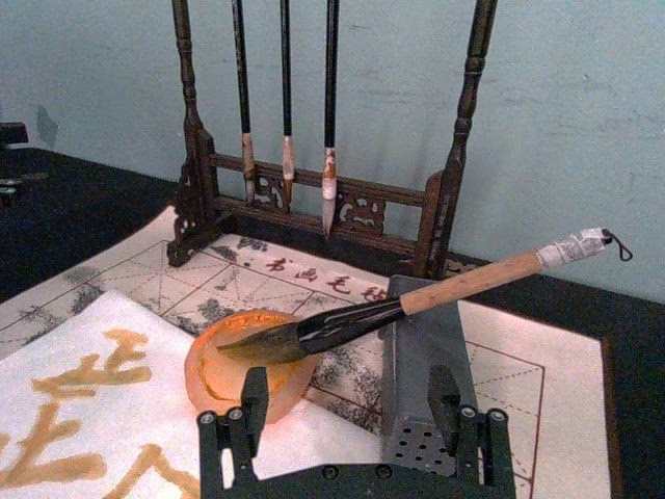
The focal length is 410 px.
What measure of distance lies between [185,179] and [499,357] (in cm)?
32.7

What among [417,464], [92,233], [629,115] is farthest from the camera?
[92,233]

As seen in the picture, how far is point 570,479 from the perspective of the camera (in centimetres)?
23.6

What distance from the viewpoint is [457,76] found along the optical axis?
0.386m

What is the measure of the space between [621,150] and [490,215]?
0.413 ft

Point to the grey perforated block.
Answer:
[426,364]

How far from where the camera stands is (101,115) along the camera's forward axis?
0.654m

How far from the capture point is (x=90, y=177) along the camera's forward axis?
2.132ft

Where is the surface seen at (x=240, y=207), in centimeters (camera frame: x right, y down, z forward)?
(-9.0, -4.3, 41.0)

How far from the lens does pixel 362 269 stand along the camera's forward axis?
1.380 ft

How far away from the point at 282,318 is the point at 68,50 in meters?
0.589

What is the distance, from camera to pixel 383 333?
1.054ft

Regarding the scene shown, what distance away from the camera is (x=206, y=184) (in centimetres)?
41.7

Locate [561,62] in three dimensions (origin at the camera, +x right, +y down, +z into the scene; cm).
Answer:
(19.6, -15.9, 34.4)

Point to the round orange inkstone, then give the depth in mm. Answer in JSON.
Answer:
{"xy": [220, 379], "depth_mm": 279}

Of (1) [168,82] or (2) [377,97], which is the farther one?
(1) [168,82]

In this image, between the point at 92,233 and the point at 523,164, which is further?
the point at 92,233

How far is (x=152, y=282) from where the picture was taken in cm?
40.4

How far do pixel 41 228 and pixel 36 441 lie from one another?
0.338 meters
